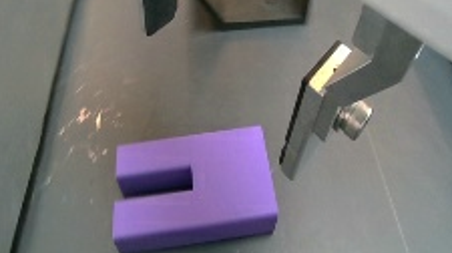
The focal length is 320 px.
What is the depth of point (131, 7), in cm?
31.6
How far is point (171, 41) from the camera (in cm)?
29.1
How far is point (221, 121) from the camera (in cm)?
24.6
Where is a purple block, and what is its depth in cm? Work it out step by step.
Location: (223, 181)
Opposite edges: (118, 201), (270, 177)
Span in the image = sqrt((270 - 118)**2 + (201 - 177)**2) = 154 px
True span ~ 9.7 cm
Depth = focal length * true span / span in the image = 320 * 9.7 / 154 = 20.2 cm
